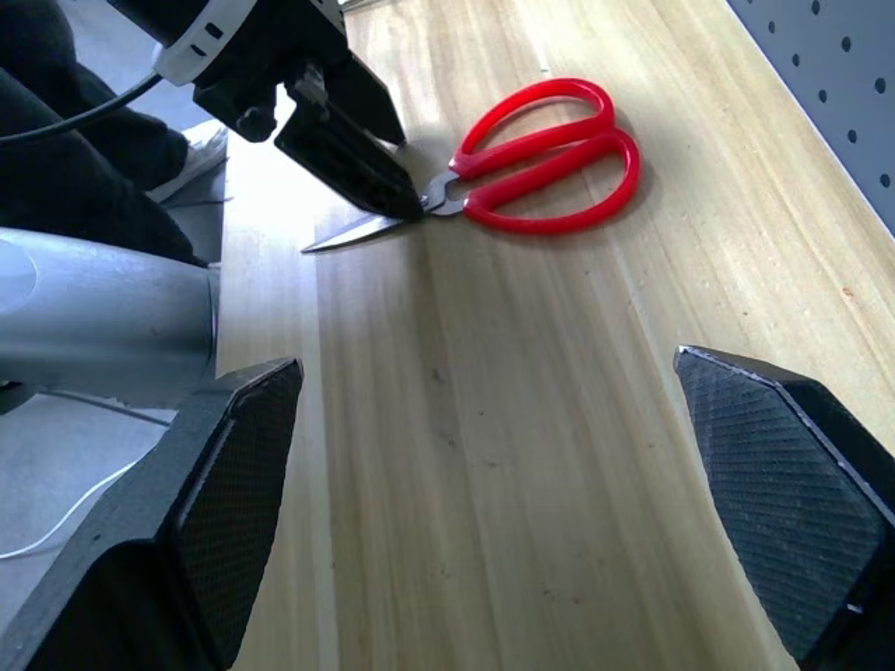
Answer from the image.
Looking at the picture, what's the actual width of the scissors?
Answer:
Looks like 8.5cm.
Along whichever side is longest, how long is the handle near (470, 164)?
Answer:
close to 7.3cm
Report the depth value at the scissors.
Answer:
About 25.3cm from the camera.
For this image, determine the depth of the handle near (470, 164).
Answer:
The depth is 26.6cm.
